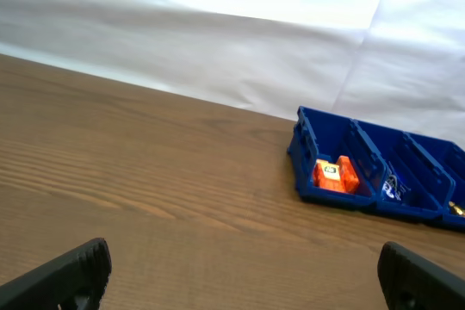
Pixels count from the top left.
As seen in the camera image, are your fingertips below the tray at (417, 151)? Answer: yes
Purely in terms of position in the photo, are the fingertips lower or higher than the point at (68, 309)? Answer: higher
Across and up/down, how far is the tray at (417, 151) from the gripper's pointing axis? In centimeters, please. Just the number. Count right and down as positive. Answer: (26, 12)
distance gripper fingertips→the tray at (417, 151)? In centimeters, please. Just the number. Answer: 45
